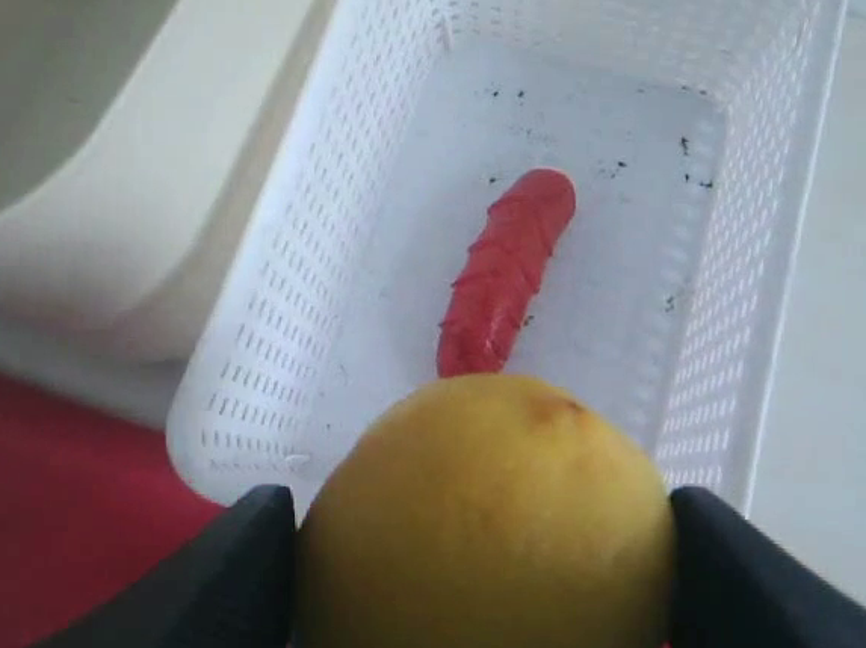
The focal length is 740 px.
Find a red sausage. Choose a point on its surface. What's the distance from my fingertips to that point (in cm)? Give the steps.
Where the fingertips would meet: pixel (485, 542), depth ≈ 12.0 cm
Red sausage: pixel (501, 278), depth ≈ 26.2 cm
Forward = object depth − fingertip depth = 26.2 − 12.0 = 14.2 cm
Right of the fingertips ≈ 0.7 cm
Down from the fingertips ≈ -5.3 cm
Straight-line distance = √(forward² + right² + down²) = √(14.2² + 0.7² + (-5.3)²) = 15.2 cm
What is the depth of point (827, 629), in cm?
7.7
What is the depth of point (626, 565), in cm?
9.7
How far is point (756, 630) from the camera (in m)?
0.085
